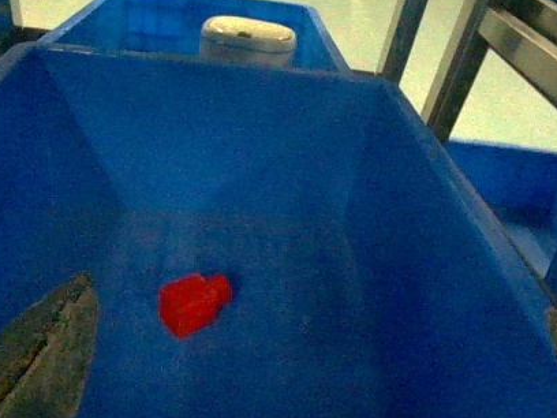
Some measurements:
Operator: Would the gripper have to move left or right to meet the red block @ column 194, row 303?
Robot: Easy: left.
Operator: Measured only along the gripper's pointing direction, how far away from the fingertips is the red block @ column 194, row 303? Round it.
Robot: The red block @ column 194, row 303 is 10 inches ahead.
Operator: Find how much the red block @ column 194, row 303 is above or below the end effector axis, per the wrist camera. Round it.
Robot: A correction of 10 inches down.
